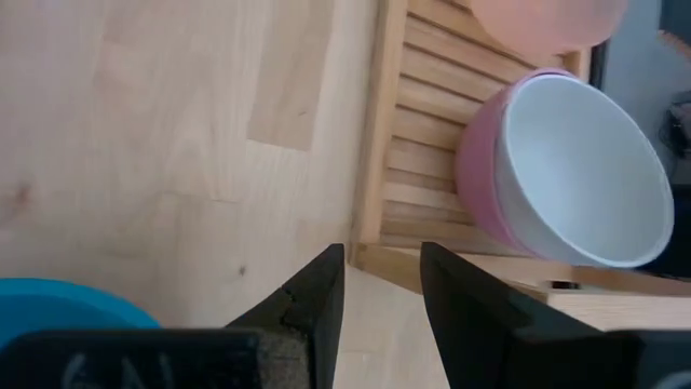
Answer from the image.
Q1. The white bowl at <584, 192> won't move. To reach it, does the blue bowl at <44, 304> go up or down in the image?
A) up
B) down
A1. A

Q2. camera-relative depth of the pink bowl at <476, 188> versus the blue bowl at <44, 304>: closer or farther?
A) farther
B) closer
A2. A

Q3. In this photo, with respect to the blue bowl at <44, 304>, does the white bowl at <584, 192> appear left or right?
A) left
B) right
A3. B

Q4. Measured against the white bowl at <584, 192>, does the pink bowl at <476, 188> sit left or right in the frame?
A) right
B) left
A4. B

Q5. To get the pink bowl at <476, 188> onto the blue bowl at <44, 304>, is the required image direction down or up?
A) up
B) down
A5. B

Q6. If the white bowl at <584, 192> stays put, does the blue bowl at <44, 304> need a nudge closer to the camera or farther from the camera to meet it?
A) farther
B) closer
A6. A

